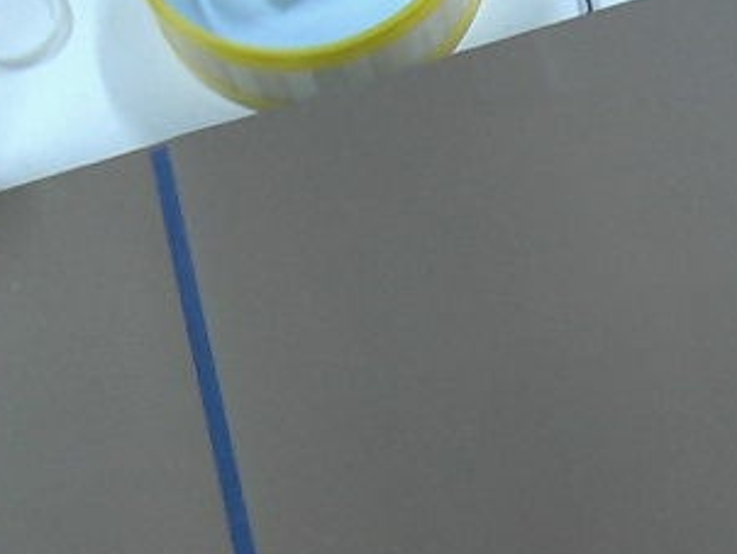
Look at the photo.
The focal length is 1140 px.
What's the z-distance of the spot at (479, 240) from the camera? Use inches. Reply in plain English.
Looking through the camera, the spot at (479, 240) is about 22.6 in away.
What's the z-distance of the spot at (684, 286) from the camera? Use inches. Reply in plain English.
Looking through the camera, the spot at (684, 286) is about 21.4 in away.
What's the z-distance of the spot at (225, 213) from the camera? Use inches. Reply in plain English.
Looking through the camera, the spot at (225, 213) is about 23.7 in away.
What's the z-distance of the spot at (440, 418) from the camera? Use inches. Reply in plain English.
Looking through the camera, the spot at (440, 418) is about 21.3 in away.
